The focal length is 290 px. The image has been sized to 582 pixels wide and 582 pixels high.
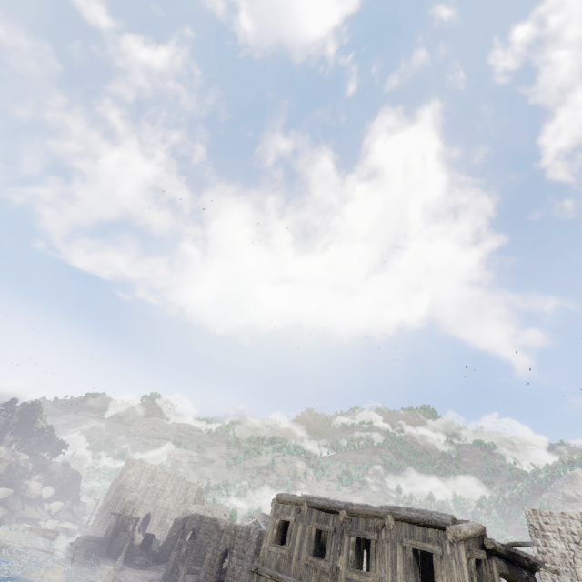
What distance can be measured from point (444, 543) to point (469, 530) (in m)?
1.15

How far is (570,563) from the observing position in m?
17.9

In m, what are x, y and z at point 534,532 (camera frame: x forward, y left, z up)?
(19.72, -16.48, -16.36)

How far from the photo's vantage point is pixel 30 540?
45.1 m

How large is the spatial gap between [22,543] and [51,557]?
7687 millimetres

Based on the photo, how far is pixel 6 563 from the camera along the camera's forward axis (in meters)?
33.9

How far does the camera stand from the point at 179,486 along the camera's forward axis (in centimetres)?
7225

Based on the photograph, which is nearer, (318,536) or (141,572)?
(318,536)

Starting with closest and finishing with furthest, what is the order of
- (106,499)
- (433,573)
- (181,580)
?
1. (433,573)
2. (181,580)
3. (106,499)

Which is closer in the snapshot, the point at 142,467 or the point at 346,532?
the point at 346,532

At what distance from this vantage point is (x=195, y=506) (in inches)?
2557

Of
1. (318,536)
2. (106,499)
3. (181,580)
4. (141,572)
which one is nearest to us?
(318,536)

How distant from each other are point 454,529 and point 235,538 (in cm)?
2866

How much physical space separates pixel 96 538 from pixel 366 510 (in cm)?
5363

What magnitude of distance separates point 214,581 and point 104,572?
46.4 ft

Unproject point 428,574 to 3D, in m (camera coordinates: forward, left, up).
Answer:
(10.84, -5.13, -10.56)

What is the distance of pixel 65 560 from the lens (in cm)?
4047

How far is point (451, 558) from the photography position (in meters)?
9.16

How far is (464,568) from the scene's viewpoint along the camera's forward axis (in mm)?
8898

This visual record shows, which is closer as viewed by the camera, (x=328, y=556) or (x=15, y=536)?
(x=328, y=556)

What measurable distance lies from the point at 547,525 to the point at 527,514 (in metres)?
1.11

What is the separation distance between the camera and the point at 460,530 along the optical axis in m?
9.52

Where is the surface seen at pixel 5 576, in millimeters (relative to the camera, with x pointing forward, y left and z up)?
(30141, 29528, -29528)
